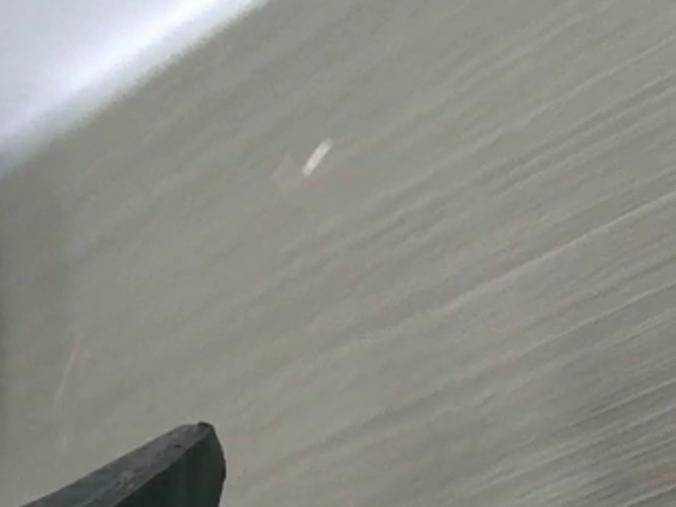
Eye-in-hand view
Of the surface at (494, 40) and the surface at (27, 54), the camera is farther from the surface at (27, 54).
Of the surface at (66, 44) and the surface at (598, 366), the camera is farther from the surface at (66, 44).
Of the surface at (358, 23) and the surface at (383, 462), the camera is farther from the surface at (358, 23).
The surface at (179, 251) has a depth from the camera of 0.435m.
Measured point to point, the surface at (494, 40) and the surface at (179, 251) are 0.175m apart.
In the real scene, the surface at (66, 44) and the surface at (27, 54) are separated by 0.023m, point to point.
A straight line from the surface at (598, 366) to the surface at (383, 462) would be 0.089m long.
